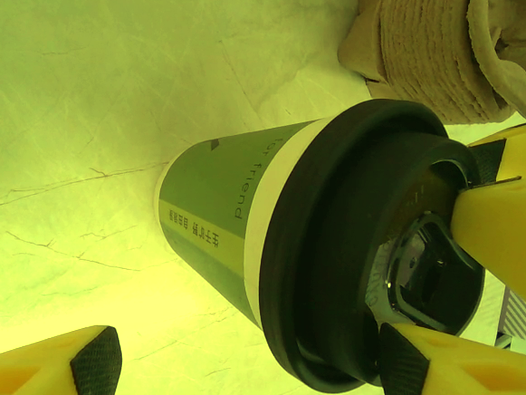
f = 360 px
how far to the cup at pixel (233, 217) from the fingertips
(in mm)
About 34 millimeters straight-line.

